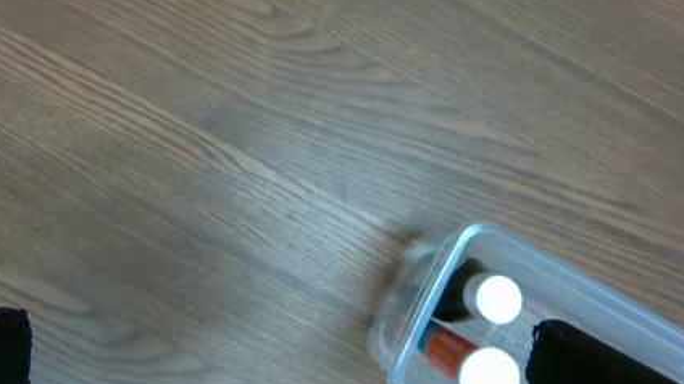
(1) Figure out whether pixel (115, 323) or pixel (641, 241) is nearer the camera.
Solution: pixel (115, 323)
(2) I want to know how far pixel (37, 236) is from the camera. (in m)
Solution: 0.380
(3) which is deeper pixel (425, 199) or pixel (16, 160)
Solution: pixel (425, 199)
